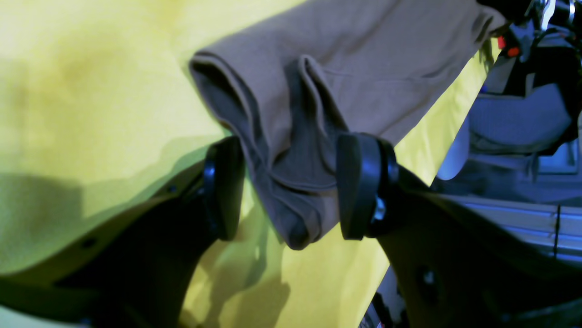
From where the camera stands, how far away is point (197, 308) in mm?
105

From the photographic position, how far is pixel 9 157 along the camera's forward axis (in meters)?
0.066

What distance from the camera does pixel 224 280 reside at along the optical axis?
11.2cm

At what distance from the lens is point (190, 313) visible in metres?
0.103

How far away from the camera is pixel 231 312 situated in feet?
0.379

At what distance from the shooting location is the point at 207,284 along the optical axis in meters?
0.107

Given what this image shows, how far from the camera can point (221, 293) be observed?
11.1 cm

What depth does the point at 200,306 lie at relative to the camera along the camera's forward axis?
10.6cm

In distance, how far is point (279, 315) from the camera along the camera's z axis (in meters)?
0.135

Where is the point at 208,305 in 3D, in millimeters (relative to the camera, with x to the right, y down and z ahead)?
(-38, 61, 108)
